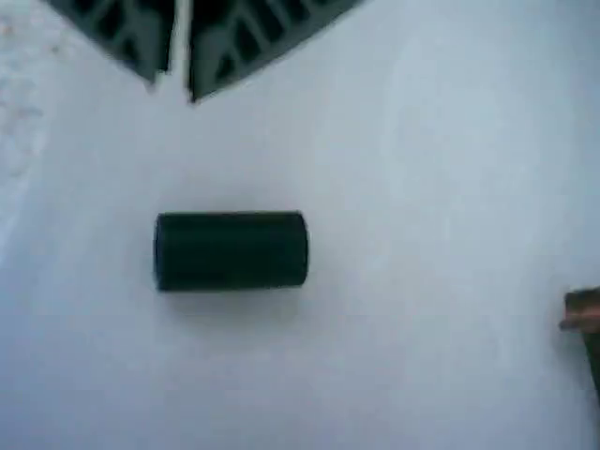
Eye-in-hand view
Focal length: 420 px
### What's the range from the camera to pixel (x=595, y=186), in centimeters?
approx. 20.7 centimeters

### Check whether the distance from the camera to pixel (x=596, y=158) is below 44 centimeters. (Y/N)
Y

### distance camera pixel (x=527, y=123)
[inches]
approx. 8.1 inches

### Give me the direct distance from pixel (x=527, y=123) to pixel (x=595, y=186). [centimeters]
approx. 4.5 centimeters

